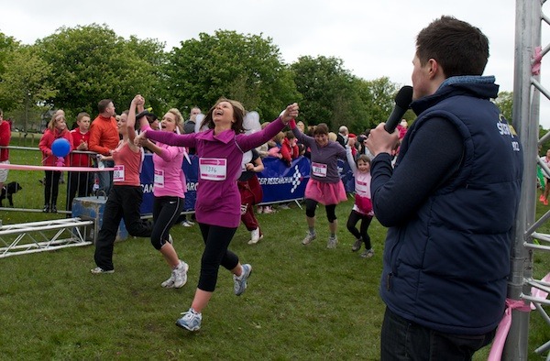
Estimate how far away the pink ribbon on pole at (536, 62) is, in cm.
253.9
